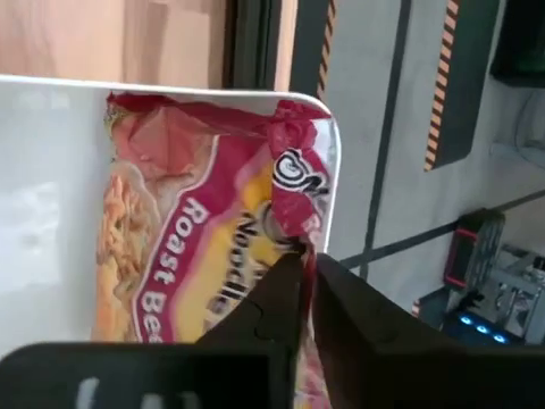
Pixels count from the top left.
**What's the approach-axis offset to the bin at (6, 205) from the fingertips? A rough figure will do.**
approx. 4 centimeters

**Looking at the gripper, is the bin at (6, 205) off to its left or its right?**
left

